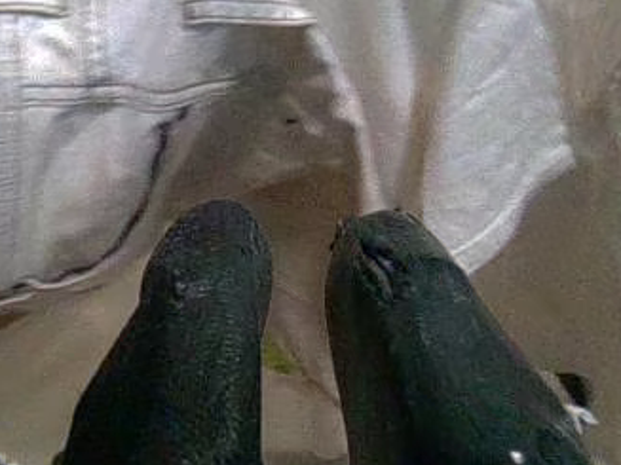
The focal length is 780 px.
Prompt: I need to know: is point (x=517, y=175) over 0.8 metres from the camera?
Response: no

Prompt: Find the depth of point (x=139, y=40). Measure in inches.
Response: 11.2 inches

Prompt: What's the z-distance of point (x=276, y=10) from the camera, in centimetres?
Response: 28.0 centimetres

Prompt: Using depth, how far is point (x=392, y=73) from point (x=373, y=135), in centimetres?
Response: 3.3 centimetres

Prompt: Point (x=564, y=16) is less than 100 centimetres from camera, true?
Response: yes

